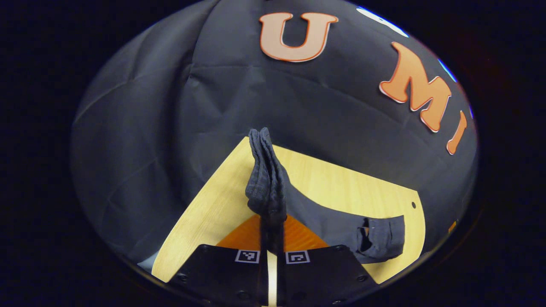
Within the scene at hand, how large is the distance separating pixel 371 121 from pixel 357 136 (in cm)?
8.9

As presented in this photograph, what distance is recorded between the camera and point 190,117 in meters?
0.490

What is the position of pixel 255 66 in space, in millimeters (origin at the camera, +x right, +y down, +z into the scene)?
(-63, -368, 391)

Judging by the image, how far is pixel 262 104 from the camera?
488 mm

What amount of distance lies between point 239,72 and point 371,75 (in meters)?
0.473

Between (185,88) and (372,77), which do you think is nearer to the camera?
(372,77)

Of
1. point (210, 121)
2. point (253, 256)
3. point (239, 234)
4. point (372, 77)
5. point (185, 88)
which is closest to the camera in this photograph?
point (253, 256)

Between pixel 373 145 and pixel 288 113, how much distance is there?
0.373 meters

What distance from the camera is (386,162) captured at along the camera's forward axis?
45.1 cm

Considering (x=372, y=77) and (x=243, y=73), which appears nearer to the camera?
(x=372, y=77)

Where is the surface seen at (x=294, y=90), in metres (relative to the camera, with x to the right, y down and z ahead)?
(0.078, -0.262, 0.420)

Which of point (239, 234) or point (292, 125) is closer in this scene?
point (239, 234)

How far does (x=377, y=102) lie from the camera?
1.073 feet

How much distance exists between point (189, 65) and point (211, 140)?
1.345ft

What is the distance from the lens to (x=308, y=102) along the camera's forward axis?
433mm

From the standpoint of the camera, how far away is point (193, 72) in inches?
14.75

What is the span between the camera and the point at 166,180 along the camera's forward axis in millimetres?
475

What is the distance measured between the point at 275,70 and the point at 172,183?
0.708 metres

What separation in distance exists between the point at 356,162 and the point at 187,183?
84.4cm

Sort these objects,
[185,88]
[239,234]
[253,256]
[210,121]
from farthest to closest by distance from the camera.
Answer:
1. [210,121]
2. [185,88]
3. [239,234]
4. [253,256]

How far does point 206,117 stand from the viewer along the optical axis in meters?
0.528

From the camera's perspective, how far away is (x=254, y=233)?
9.1 centimetres

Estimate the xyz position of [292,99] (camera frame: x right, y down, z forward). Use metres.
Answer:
(0.072, -0.229, 0.446)
